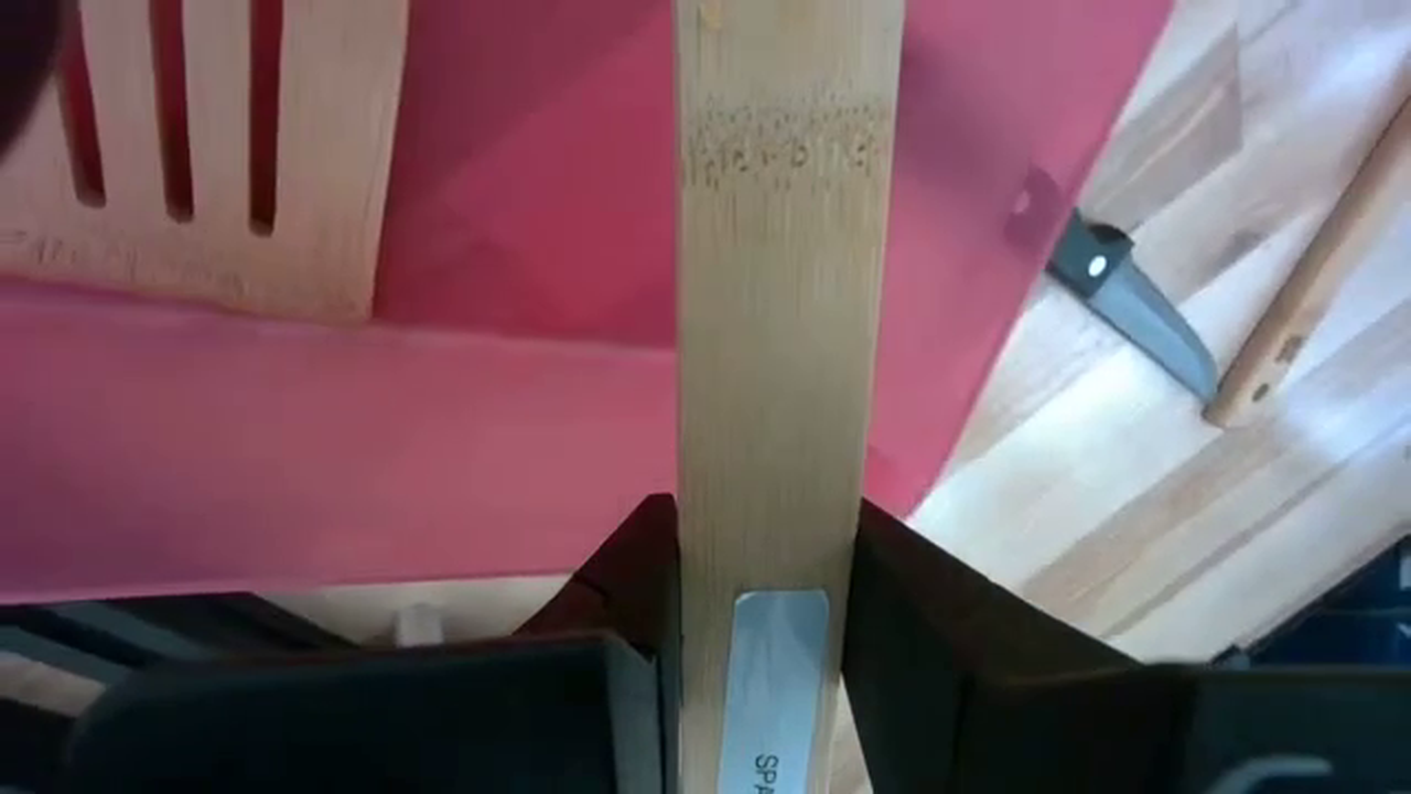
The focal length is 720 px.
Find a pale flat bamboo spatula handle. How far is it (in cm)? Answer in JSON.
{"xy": [785, 331], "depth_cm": 7.9}
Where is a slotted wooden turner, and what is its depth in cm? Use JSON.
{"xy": [221, 153], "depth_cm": 11.6}
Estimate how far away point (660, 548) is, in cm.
8.4
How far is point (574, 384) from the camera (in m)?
0.176
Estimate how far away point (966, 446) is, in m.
0.243
